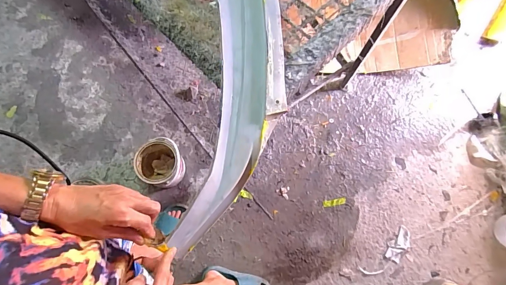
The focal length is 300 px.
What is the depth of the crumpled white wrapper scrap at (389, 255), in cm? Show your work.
Opposite edges: (365, 275), (410, 232)
Actual size ≈ 25.6 cm
Size in the image = √((410 - 365)² + (275 - 232)²) = 62 px
Depth = focal length × actual size / size in the image = 300 × 25.6 / 62 = 123.9 cm
